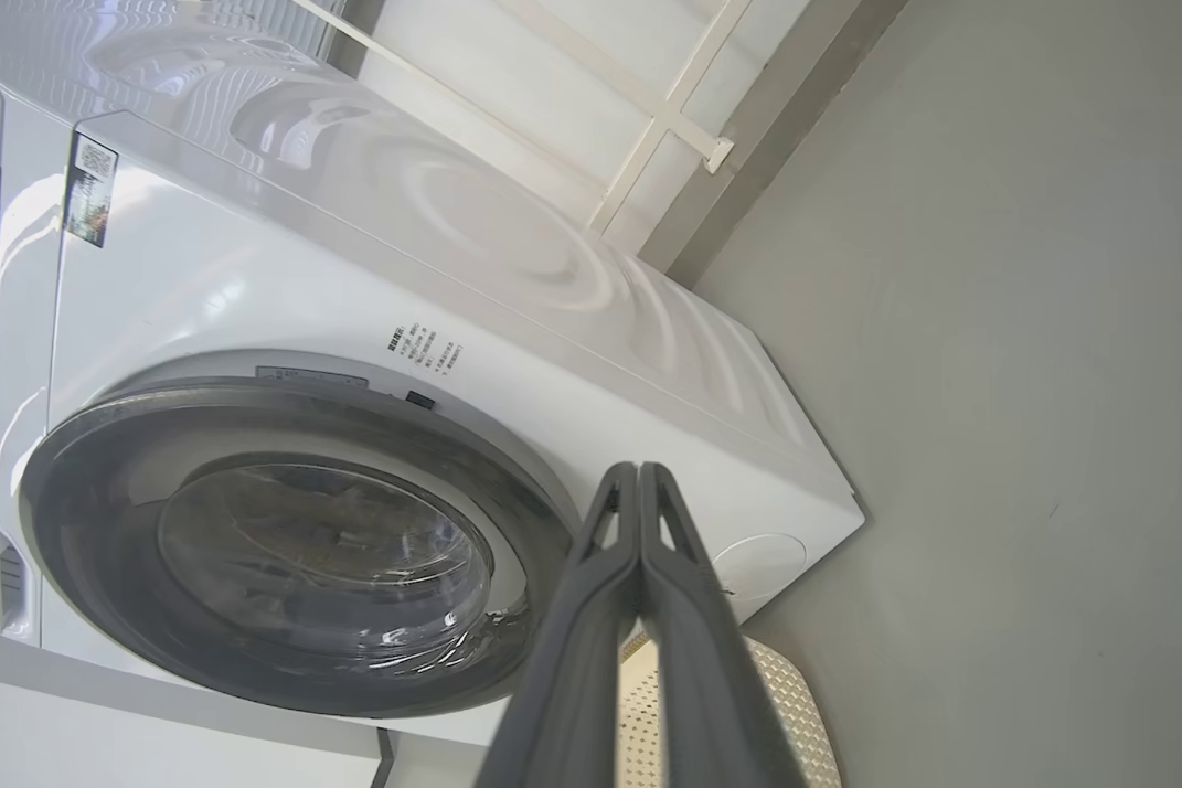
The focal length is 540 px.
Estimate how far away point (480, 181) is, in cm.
57.4
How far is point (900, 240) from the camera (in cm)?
66.9
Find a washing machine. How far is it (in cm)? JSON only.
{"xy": [300, 370], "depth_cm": 35.2}
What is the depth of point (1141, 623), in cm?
33.2
